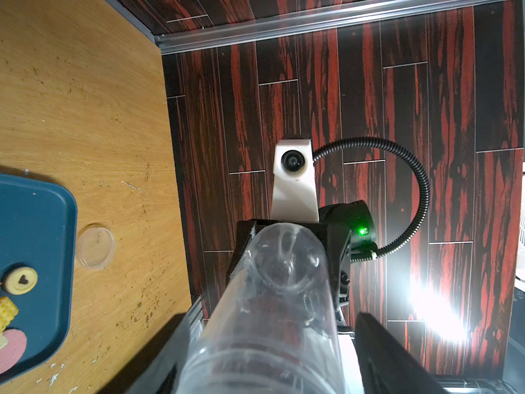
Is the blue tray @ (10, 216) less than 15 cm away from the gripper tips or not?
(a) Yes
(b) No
b
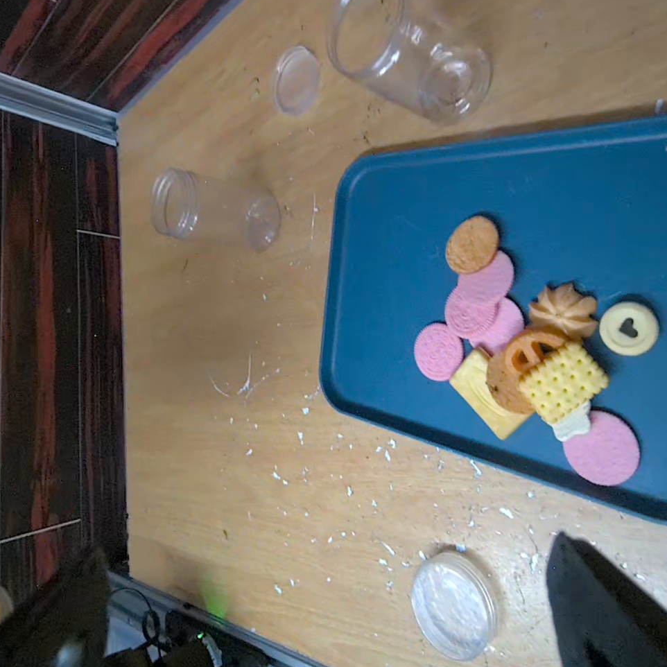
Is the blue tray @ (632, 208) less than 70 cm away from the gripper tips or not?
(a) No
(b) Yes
b
